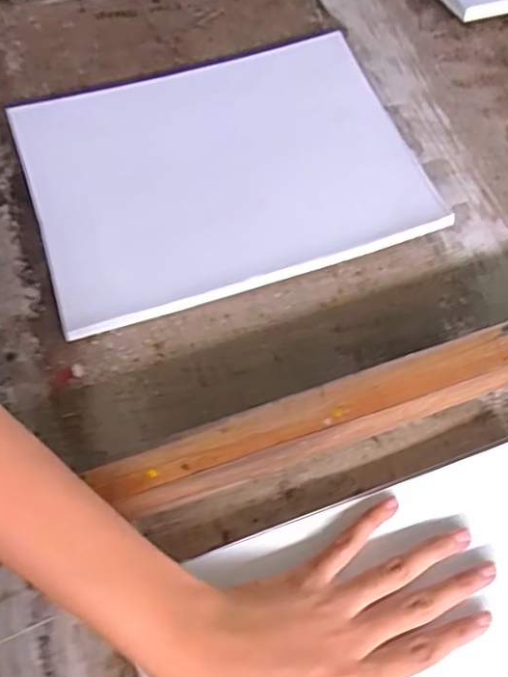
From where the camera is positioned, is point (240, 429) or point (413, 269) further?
point (413, 269)

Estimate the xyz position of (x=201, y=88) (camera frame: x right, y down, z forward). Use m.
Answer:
(-0.040, -0.200, 0.517)

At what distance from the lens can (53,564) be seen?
25.6cm

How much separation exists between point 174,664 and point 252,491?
0.372 feet

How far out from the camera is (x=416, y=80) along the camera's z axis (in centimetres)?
52.6

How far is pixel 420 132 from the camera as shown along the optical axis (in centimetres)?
49.8

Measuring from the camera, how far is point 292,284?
430 millimetres

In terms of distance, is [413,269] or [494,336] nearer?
[494,336]

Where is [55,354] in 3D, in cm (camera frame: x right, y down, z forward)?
(-13.0, 1.2, 41.7)

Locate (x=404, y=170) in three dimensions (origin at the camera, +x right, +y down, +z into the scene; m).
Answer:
(0.116, -0.127, 0.467)

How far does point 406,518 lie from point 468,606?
57 millimetres

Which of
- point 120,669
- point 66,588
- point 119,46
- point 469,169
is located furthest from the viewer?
point 119,46

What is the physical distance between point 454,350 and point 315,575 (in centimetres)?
14.8

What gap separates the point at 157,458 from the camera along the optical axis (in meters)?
0.322

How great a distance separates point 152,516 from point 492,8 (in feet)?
1.701

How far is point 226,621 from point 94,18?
532mm

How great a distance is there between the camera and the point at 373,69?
537mm

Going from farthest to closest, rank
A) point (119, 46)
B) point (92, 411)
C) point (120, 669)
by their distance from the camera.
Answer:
point (119, 46) → point (92, 411) → point (120, 669)

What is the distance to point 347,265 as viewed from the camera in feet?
1.426

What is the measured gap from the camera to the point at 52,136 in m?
0.500

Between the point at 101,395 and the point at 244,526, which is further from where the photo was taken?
the point at 101,395

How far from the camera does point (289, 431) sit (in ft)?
1.066

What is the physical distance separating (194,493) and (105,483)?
0.048 meters
